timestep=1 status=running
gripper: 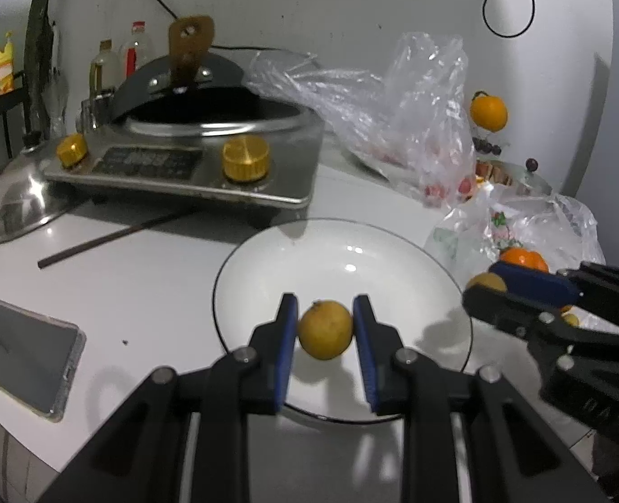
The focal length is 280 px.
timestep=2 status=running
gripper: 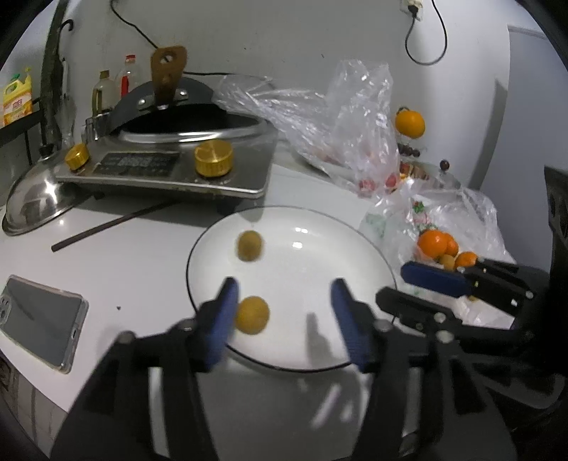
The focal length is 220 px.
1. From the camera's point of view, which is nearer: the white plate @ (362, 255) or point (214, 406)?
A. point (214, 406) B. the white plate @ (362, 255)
A
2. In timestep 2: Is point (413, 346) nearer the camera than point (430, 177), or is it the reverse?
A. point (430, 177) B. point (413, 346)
B
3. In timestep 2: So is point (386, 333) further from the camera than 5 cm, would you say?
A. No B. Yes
B
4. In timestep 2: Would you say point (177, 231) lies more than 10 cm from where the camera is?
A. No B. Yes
B
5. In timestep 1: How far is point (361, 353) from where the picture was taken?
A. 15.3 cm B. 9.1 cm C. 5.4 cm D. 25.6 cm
B
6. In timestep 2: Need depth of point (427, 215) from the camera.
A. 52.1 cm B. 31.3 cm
B
